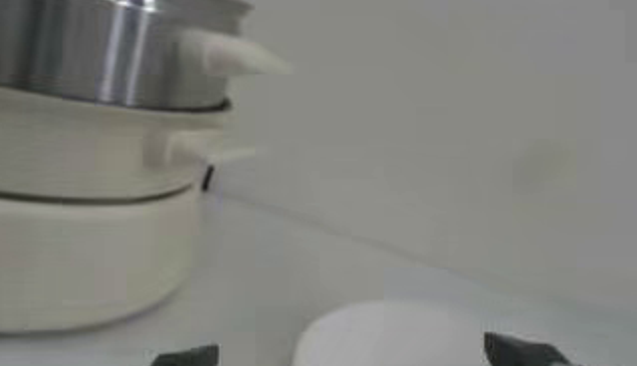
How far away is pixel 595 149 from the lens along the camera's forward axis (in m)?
0.701

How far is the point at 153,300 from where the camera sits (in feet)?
1.496

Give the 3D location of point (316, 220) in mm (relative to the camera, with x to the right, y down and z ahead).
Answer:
(-2, 43, 767)

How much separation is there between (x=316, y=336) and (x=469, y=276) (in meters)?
0.337

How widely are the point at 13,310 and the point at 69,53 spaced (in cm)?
15.2

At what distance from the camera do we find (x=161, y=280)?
45.7cm

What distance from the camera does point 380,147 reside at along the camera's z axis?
2.444 ft

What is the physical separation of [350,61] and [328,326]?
0.366 metres

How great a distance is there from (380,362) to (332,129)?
13.63 inches

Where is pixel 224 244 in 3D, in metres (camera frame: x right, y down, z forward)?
(-0.090, 0.059, 0.634)

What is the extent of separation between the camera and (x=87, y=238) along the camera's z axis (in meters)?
0.389

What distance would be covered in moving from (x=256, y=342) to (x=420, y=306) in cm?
14.4

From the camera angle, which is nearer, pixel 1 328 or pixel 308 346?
pixel 1 328

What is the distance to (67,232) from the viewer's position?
1.244 ft

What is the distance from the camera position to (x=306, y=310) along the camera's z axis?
539 mm

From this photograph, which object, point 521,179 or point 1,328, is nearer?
point 1,328

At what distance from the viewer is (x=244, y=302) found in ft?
1.714

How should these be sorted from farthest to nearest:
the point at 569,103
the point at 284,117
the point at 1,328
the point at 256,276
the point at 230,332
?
the point at 284,117 > the point at 569,103 > the point at 256,276 > the point at 230,332 > the point at 1,328

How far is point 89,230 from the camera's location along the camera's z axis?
388 mm

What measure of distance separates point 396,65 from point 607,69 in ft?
0.721

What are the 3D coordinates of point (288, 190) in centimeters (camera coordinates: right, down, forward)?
(-3.5, 0.8, 77.1)

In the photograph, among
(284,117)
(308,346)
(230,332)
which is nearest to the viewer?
(308,346)

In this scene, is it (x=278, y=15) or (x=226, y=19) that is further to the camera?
(x=278, y=15)
